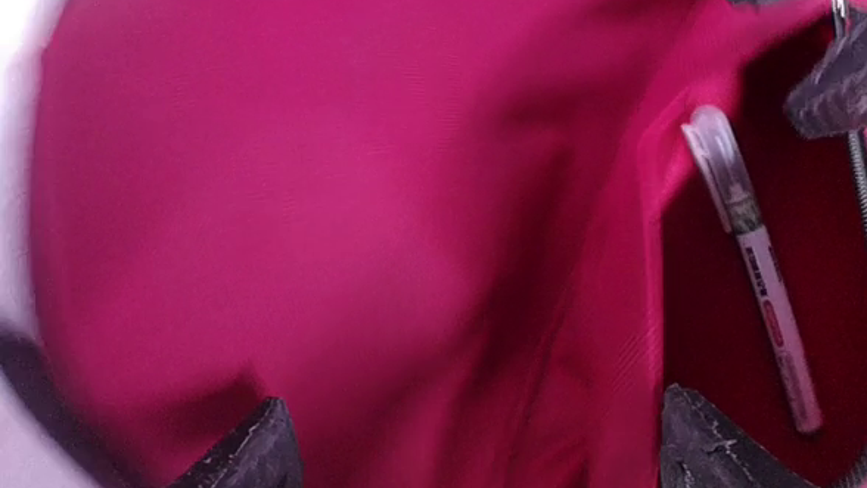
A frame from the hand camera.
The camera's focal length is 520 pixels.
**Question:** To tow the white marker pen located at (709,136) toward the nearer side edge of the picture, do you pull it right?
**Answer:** yes

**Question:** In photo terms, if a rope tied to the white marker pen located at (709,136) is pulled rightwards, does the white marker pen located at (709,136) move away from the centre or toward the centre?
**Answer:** away from the centre

